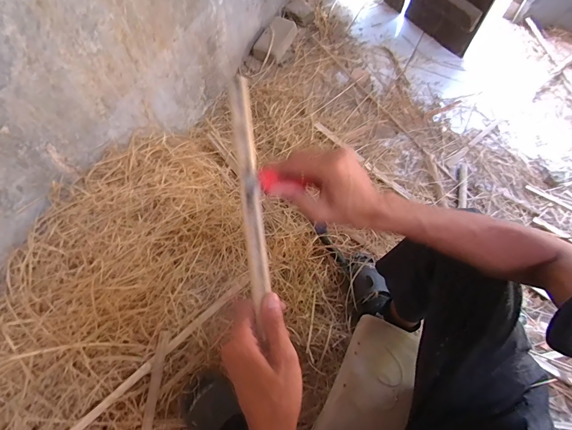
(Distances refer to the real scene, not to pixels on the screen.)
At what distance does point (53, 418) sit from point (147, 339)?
0.790 ft

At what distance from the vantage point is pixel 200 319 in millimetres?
837

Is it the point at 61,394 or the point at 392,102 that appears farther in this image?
the point at 392,102

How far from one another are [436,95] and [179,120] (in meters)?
0.954

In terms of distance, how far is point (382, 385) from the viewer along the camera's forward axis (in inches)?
25.07

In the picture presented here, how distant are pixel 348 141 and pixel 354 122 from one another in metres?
0.093

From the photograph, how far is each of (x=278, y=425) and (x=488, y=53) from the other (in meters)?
1.542

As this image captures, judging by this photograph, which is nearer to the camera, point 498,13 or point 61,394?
point 61,394

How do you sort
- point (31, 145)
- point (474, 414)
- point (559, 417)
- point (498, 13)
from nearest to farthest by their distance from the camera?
1. point (474, 414)
2. point (31, 145)
3. point (559, 417)
4. point (498, 13)

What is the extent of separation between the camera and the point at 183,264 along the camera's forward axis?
2.820ft

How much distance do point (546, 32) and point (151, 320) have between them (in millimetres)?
1774

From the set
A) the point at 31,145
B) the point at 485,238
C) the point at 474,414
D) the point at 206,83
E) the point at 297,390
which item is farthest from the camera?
the point at 206,83

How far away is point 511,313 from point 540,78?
1219 millimetres

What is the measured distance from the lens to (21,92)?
65.0 cm

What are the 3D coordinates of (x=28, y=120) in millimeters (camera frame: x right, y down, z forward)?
(-539, -198, 683)

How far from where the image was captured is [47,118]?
717 millimetres

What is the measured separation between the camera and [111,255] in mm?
794

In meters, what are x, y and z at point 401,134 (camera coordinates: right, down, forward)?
(0.414, -0.286, 1.169)

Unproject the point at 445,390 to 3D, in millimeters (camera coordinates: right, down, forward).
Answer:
(255, 279, 522)

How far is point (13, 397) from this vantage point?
0.730 meters

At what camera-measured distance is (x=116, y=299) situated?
0.797 meters

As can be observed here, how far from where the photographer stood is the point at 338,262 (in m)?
0.924

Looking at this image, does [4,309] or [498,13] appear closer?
[4,309]
